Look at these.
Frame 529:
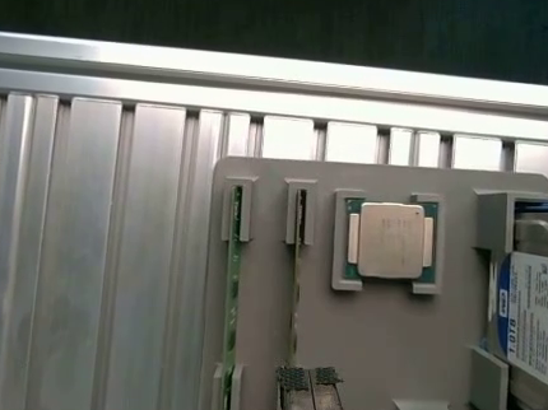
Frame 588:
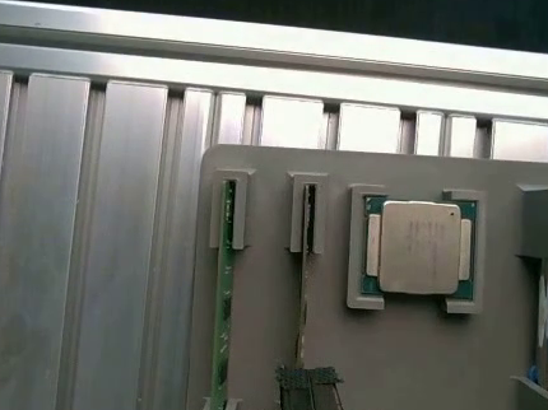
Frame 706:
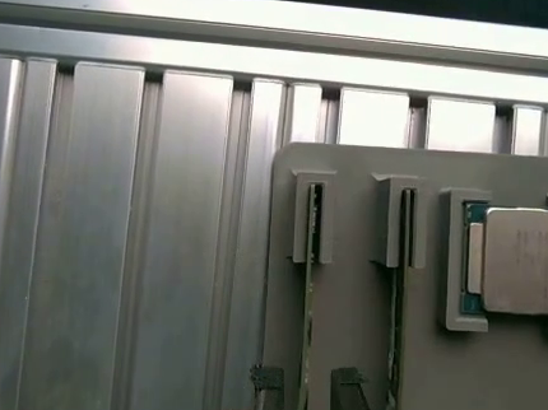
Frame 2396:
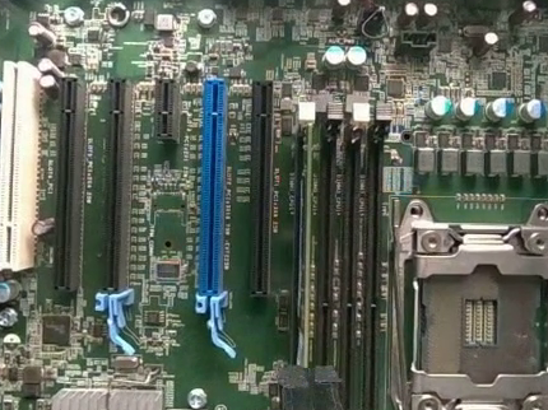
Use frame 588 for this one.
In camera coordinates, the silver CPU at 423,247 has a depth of 23 centimeters.
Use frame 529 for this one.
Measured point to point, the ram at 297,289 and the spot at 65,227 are 14 centimeters apart.
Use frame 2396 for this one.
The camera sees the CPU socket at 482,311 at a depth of 22 centimeters.
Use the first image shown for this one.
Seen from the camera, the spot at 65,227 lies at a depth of 31 centimeters.
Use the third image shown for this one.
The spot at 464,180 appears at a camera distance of 22 centimeters.
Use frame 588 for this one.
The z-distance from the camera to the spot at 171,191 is 25 centimeters.
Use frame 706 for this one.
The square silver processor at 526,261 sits 20 centimeters from the camera.
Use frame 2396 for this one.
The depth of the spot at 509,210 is 22 centimeters.
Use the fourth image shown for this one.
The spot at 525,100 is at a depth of 22 centimeters.
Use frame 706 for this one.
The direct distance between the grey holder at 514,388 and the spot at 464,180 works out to 9 centimeters.
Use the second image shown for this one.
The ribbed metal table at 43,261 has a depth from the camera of 25 centimeters.
